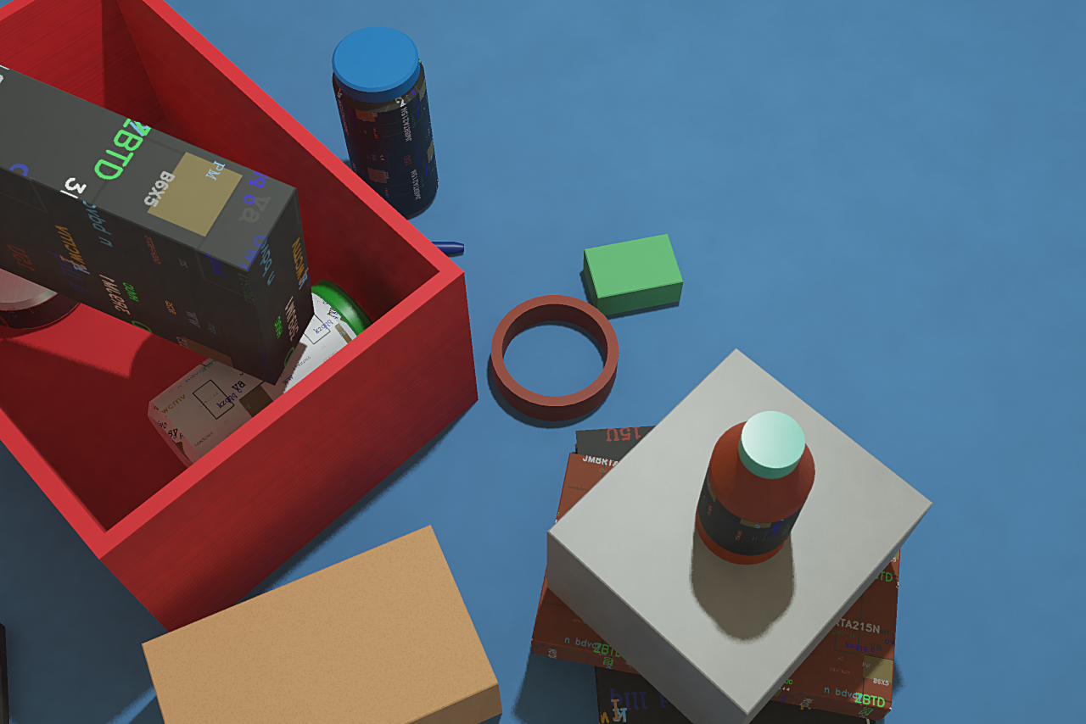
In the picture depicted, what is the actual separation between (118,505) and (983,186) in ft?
2.288

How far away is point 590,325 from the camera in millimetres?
897

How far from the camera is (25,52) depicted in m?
0.861

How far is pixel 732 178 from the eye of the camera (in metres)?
0.974

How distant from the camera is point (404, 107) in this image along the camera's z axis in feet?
2.775

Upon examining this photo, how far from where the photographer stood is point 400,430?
0.815 m

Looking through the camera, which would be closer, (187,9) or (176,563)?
(176,563)

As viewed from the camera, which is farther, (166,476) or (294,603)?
(166,476)

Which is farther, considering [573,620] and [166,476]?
[166,476]

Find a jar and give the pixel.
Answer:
[386, 116]

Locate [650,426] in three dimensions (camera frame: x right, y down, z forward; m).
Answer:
(0.074, 0.045, 0.843)

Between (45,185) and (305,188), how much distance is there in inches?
8.98

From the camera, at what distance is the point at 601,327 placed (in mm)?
880

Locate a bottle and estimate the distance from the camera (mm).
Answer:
(754,488), 592 mm

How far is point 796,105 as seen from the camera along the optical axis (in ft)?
3.312

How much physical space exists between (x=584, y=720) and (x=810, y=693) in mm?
143

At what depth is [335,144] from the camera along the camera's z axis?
992 mm

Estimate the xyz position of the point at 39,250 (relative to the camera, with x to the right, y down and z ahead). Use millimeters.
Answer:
(-294, -65, 712)

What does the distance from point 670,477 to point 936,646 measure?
0.798 feet
